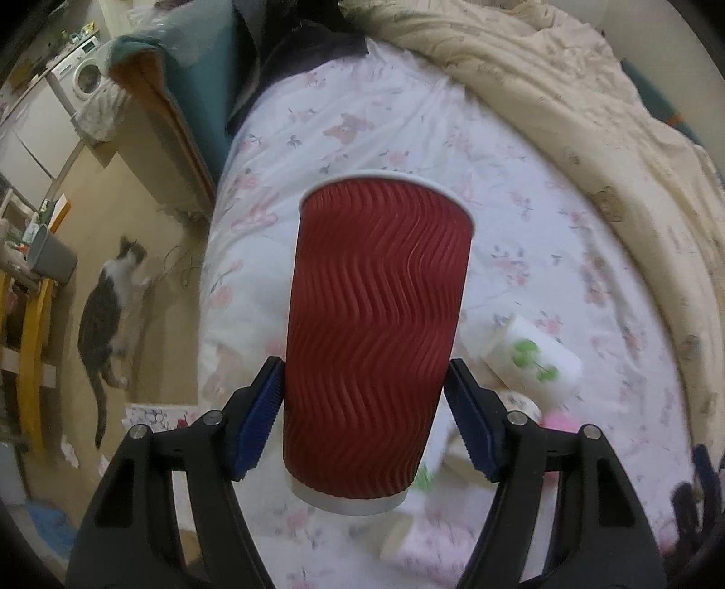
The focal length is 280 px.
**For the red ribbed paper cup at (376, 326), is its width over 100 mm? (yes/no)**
no

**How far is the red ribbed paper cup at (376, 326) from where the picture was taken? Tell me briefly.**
I'd say 90 mm.

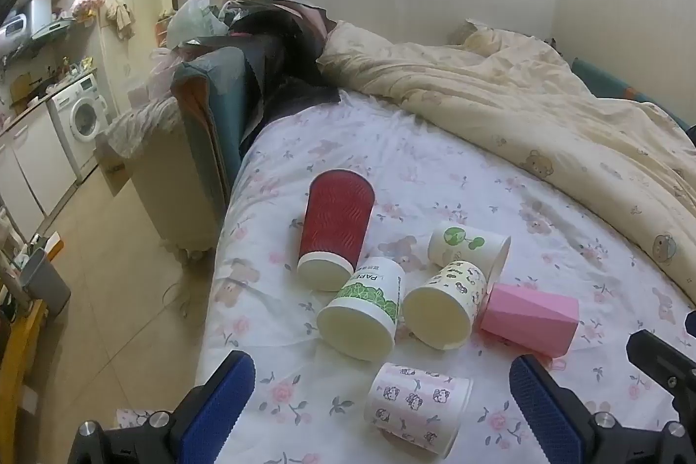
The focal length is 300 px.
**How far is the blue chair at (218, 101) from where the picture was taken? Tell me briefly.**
I'd say 369 mm.

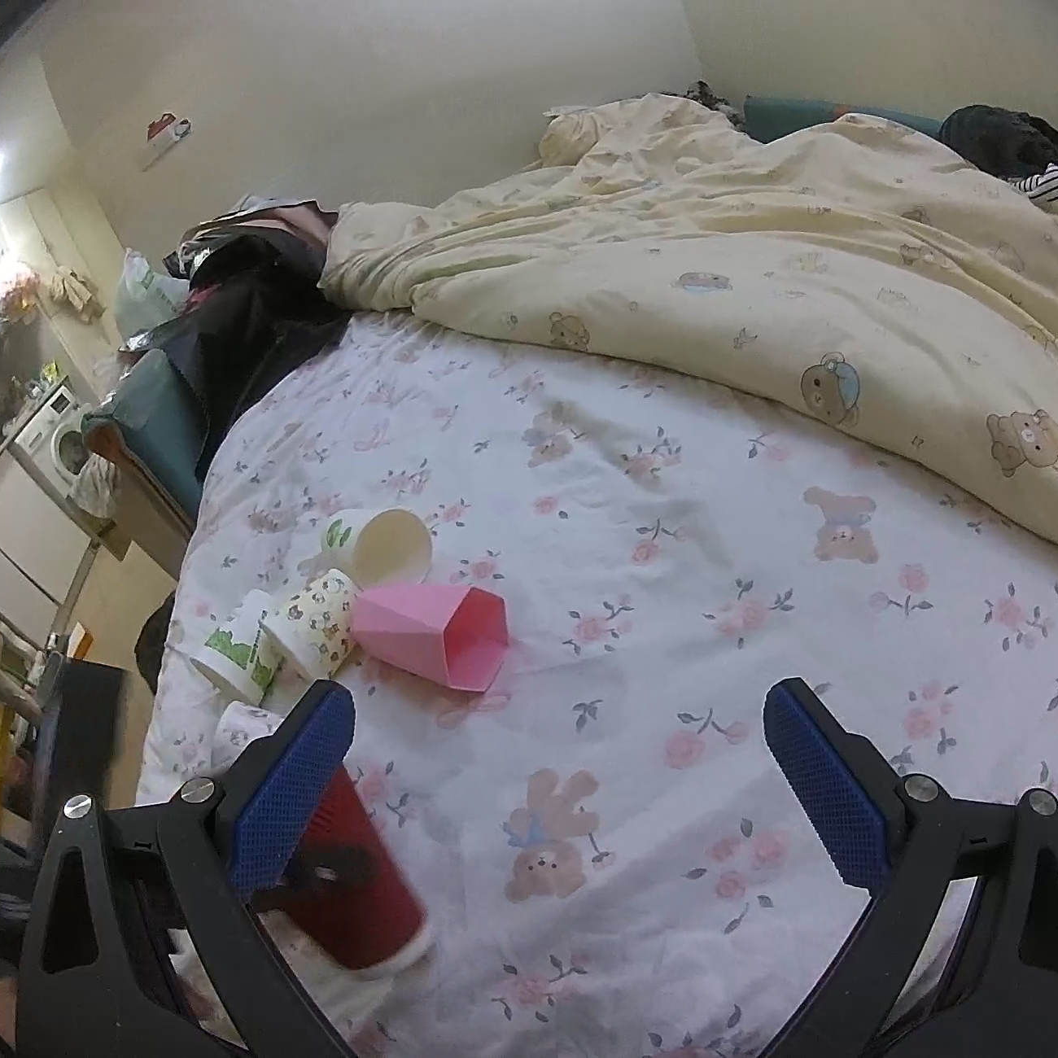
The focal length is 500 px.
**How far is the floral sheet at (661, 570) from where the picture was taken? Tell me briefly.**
I'd say 333 mm.

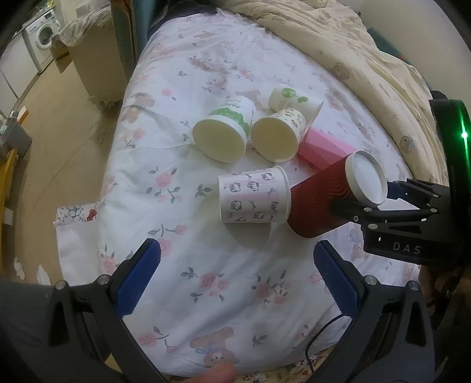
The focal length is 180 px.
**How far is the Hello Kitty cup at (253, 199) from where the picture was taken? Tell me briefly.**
I'd say 182 mm.

